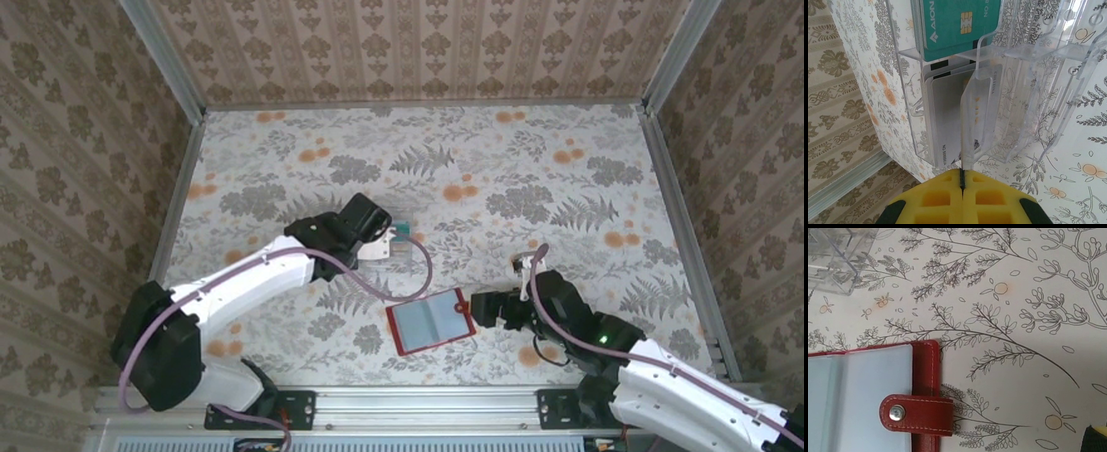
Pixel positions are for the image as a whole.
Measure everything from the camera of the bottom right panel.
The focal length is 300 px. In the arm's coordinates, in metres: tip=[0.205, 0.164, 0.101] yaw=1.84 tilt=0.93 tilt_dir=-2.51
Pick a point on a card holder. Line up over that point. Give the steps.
Card holder: at (838, 421)
Where the gripper would land: (1004, 448)
Gap right in the image: about -0.112 m
Gap up in the image: about 0.020 m
Image right, in the arm's axes = (cos(yaw), sin(yaw)) = (cos(1.84), sin(1.84)) = (-0.266, 0.964)
Image up, in the arm's axes = (-sin(yaw), cos(yaw)) = (-0.964, -0.266)
Move = gap right * image right + gap up * image up = -0.112 * (-0.266, 0.964) + 0.020 * (-0.964, -0.266) = (0.011, -0.113) m
Goal = tip + move = (0.205, 0.164) + (0.011, -0.113) = (0.216, 0.051) m
Length of the move = sqrt(0.011^2 + (-0.113)^2) = 0.114 m
Lined up already (within 0.02 m)? 0.114 >= 0.02, so no
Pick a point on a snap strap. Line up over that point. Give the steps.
Snap strap: at (916, 414)
Where the gripper would land: (1004, 448)
Gap right in the image: about -0.044 m
Gap up in the image: about 0.020 m
Image right, in the arm's axes = (cos(yaw), sin(yaw)) = (cos(1.84), sin(1.84)) = (-0.266, 0.964)
Image up, in the arm's axes = (-sin(yaw), cos(yaw)) = (-0.964, -0.266)
Move = gap right * image right + gap up * image up = -0.044 * (-0.266, 0.964) + 0.020 * (-0.964, -0.266) = (-0.008, -0.048) m
Goal = tip + move = (0.205, 0.164) + (-0.008, -0.048) = (0.197, 0.116) m
Length of the move = sqrt((-0.008)^2 + (-0.048)^2) = 0.049 m
Lined up already (within 0.02 m)? 0.049 >= 0.02, so no
